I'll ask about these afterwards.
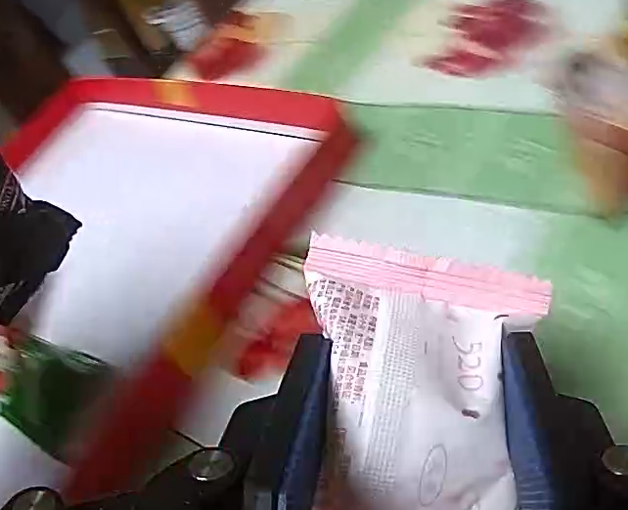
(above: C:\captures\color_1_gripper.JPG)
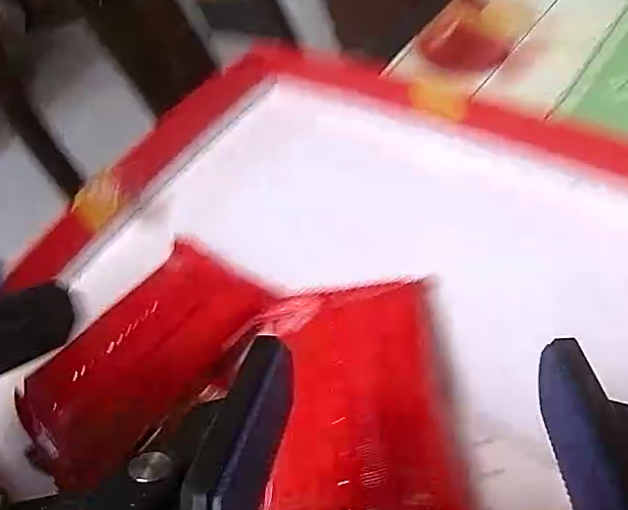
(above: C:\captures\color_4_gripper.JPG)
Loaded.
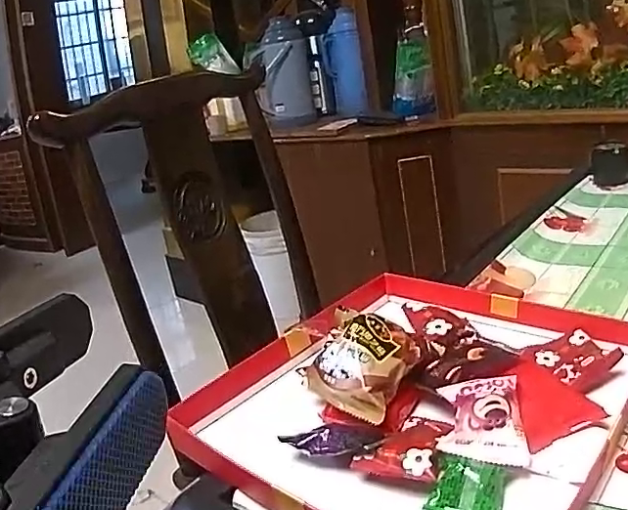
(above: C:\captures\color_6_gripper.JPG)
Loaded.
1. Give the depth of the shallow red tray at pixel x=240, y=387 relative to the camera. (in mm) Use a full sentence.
Along the camera's viewing axis, the shallow red tray at pixel x=240, y=387 is 450 mm out.
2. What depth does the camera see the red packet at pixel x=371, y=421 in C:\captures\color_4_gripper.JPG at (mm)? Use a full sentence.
The red packet at pixel x=371, y=421 in C:\captures\color_4_gripper.JPG has a depth from the camera of 169 mm.
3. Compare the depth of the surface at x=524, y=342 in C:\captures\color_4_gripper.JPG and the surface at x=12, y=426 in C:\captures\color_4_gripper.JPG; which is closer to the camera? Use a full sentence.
Looking at the surface at x=524, y=342 in C:\captures\color_4_gripper.JPG and the surface at x=12, y=426 in C:\captures\color_4_gripper.JPG, the camera sits closer to the surface at x=524, y=342 in C:\captures\color_4_gripper.JPG.
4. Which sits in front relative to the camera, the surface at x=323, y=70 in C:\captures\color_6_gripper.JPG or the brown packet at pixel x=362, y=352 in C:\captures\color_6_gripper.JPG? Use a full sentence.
Of the surface at x=323, y=70 in C:\captures\color_6_gripper.JPG and the brown packet at pixel x=362, y=352 in C:\captures\color_6_gripper.JPG, nearest the camera position is the brown packet at pixel x=362, y=352 in C:\captures\color_6_gripper.JPG.
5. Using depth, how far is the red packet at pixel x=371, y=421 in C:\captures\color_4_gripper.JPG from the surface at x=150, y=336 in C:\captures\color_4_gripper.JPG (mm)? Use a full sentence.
The 3D distance between the red packet at pixel x=371, y=421 in C:\captures\color_4_gripper.JPG and the surface at x=150, y=336 in C:\captures\color_4_gripper.JPG comes to 89 mm.
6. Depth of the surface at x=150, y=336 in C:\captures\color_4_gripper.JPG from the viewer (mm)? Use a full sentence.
The distance from the camera to the surface at x=150, y=336 in C:\captures\color_4_gripper.JPG is 213 mm.
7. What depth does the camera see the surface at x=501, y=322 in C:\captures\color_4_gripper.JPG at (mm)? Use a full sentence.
Along the camera's viewing axis, the surface at x=501, y=322 in C:\captures\color_4_gripper.JPG is 197 mm out.
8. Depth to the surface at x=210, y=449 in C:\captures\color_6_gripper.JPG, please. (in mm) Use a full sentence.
In camera coordinates, the surface at x=210, y=449 in C:\captures\color_6_gripper.JPG has a depth of 367 mm.
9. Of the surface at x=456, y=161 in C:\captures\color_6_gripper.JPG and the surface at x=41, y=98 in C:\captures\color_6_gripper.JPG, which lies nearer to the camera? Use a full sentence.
Comparing how far the surface at x=456, y=161 in C:\captures\color_6_gripper.JPG and the surface at x=41, y=98 in C:\captures\color_6_gripper.JPG are from the camera, the nearer is the surface at x=456, y=161 in C:\captures\color_6_gripper.JPG.
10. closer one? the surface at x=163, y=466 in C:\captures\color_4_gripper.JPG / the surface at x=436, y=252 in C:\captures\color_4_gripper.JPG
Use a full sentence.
For the surface at x=163, y=466 in C:\captures\color_4_gripper.JPG versus the surface at x=436, y=252 in C:\captures\color_4_gripper.JPG, closer to the camera is the surface at x=163, y=466 in C:\captures\color_4_gripper.JPG.
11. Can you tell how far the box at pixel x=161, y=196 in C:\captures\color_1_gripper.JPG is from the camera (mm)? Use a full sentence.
Relative to the camera, the box at pixel x=161, y=196 in C:\captures\color_1_gripper.JPG sits at a depth of 322 mm.
